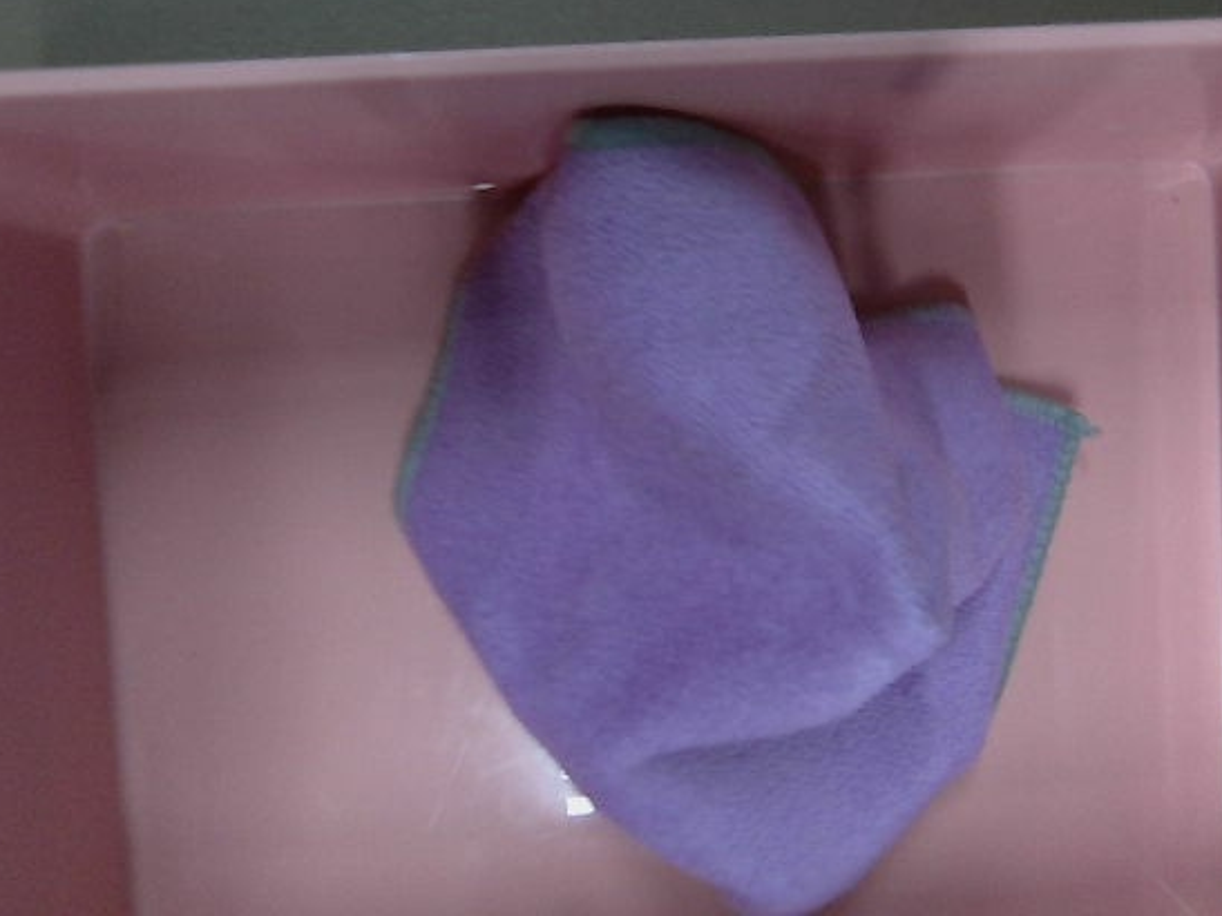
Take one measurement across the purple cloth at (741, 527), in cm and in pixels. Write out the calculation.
True size ≈ 17.3 cm
Edge pixels: (457, 304), (989, 722)
Apparent size = √((989 - 457)² + (722 - 304)²) = 677 px
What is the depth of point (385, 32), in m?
0.271
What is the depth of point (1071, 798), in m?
0.286
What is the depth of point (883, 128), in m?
0.231
